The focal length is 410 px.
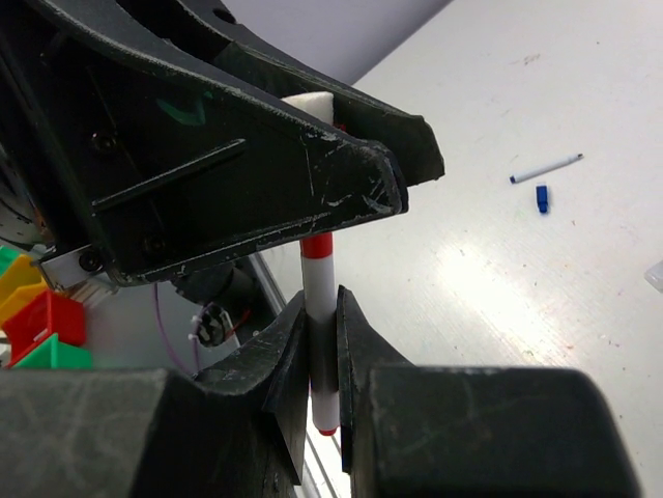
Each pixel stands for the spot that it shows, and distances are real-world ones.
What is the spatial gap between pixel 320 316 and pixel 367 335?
0.083 ft

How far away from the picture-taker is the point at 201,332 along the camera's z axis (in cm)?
65.2

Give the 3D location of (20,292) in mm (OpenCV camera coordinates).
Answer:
(-678, 96, 855)

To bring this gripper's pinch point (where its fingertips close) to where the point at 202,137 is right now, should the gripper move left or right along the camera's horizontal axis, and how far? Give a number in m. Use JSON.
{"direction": "left", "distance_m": 0.027}

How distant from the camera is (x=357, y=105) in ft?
0.371

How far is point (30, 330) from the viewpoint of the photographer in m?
0.838

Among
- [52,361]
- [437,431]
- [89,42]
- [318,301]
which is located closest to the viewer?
[437,431]

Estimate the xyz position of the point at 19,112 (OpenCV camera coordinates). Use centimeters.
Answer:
(-7.8, -3.3, 9.8)

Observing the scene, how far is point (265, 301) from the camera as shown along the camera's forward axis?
63.3 cm

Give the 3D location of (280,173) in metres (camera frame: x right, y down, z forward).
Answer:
(-0.014, -0.017, 0.094)

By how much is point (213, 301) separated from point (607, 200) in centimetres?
52.4

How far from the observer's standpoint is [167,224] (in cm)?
10.9

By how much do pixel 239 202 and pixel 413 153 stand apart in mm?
51

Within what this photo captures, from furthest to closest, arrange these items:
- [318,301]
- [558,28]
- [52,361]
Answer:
[52,361], [558,28], [318,301]

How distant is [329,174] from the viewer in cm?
9.3

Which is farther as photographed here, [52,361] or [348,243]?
[52,361]

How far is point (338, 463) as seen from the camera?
5.6cm

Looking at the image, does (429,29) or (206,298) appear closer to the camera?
(206,298)

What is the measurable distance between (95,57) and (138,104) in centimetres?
1.5

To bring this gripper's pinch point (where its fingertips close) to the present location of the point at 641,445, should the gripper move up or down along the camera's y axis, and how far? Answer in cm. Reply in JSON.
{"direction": "down", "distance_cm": 15.7}

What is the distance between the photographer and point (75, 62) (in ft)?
0.317

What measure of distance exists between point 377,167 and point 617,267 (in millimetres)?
447

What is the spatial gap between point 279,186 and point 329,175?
1.2cm

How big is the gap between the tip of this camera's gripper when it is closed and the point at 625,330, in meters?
0.389

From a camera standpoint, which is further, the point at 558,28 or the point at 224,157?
the point at 558,28

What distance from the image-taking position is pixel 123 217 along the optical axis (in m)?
0.105

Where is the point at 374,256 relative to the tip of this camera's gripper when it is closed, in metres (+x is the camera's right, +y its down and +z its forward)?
(0.055, -0.004, 0.434)
